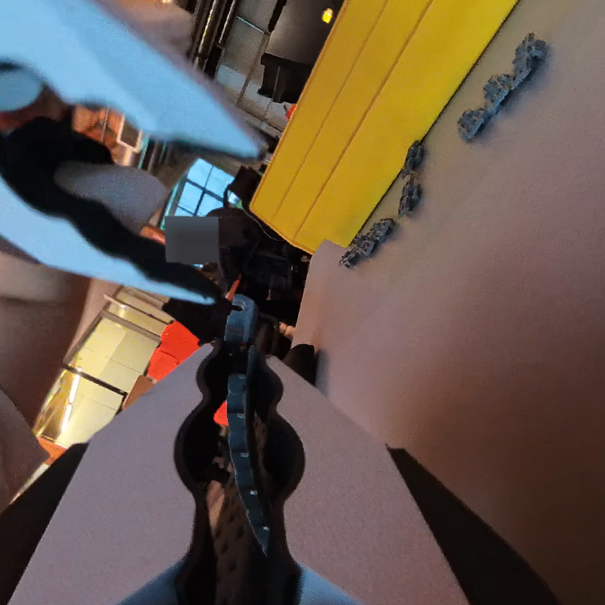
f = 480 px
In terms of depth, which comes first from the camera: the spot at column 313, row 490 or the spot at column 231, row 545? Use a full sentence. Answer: Of the two, the spot at column 313, row 490 and the spot at column 231, row 545, the one nearest the camera is the spot at column 313, row 490.
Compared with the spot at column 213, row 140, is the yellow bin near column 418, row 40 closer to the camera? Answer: nope
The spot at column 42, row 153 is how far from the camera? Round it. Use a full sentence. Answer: The z-distance from the camera to the spot at column 42, row 153 is 17 centimetres.
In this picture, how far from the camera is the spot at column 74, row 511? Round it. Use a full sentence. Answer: The spot at column 74, row 511 appears at a camera distance of 7 centimetres.
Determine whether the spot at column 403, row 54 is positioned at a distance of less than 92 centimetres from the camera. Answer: yep
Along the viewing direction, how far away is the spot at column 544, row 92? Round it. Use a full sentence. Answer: The spot at column 544, row 92 appears at a camera distance of 26 centimetres.
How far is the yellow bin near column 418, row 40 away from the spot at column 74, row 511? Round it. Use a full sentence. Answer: The yellow bin near column 418, row 40 and the spot at column 74, row 511 sit about 40 centimetres from each other.
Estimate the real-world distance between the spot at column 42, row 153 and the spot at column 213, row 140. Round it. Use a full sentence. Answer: The distance from the spot at column 42, row 153 to the spot at column 213, row 140 is 8 centimetres.
